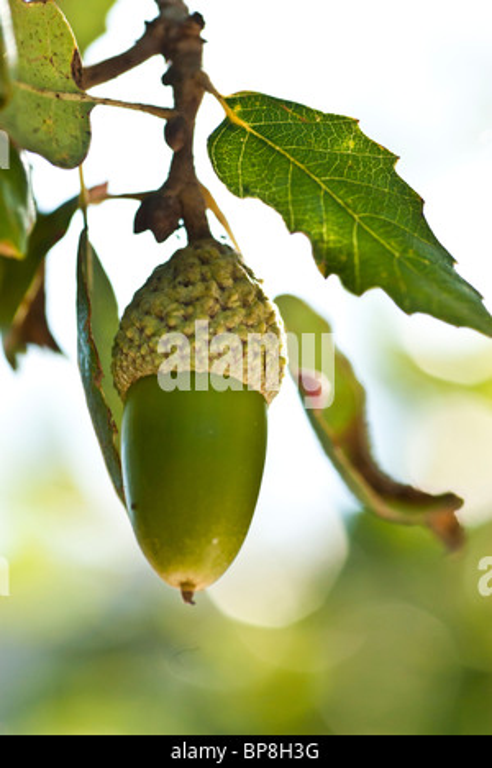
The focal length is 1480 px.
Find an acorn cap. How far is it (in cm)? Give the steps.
Pixel: (202, 302)
Endpoints: (122, 320), (279, 322)
Size in the image = sqrt((279 - 122)^2 + (322 - 320)^2) = 157 px
Actual size ≈ 1.5 cm
Depth = focal length * actual size / size in the image = 1480 * 1.5 / 157 = 14.1 cm
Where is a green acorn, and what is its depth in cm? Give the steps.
Pixel: (195, 409)
Endpoints: (186, 599), (205, 242)
Size in the image = sqrt((205 - 186)^2 + (599 - 242)^2) = 358 px
Actual size ≈ 3.2 cm
Depth = focal length * actual size / size in the image = 1480 * 3.2 / 358 = 13.2 cm
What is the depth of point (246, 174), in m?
0.135
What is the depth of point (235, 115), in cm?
13.8
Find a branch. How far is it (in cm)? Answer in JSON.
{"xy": [127, 56], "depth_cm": 13.5}
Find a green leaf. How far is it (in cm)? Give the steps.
Pixel: (97, 355)
Endpoints: (84, 230), (123, 502)
Size in the image = sqrt((123 - 84)^2 + (502 - 230)^2) = 275 px
Actual size ≈ 2.5 cm
Depth = focal length * actual size / size in the image = 1480 * 2.5 / 275 = 13.5 cm
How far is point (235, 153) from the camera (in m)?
0.136
